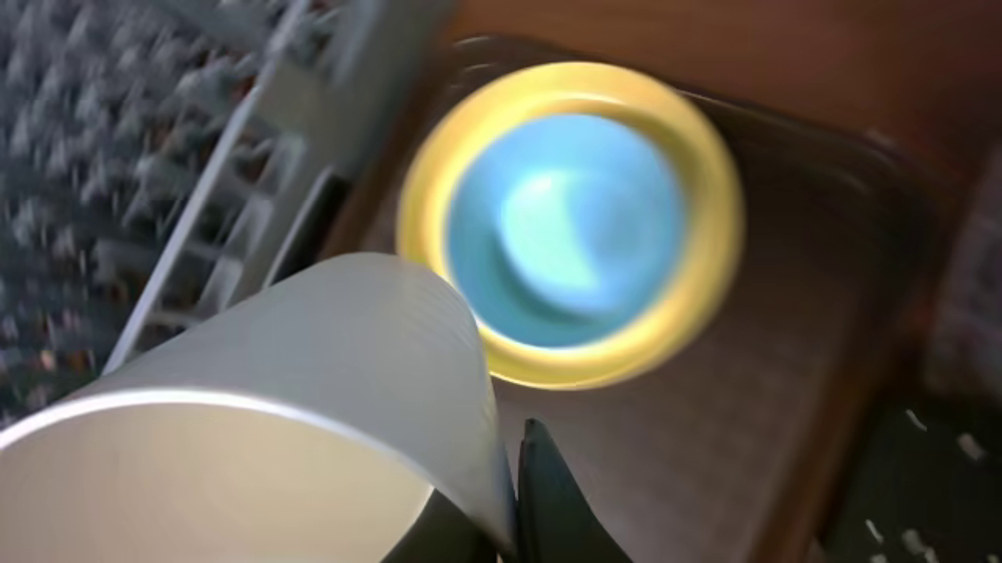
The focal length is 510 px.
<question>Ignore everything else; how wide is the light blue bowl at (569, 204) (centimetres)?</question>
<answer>Maybe 12.7 cm.</answer>
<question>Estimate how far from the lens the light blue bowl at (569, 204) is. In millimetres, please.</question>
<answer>291 mm, roughly.</answer>
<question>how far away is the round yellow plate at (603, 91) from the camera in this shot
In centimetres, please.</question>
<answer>I'd estimate 28.8 cm.</answer>
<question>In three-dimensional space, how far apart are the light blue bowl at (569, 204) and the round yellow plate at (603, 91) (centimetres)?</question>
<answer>Somewhere around 6.7 cm.</answer>
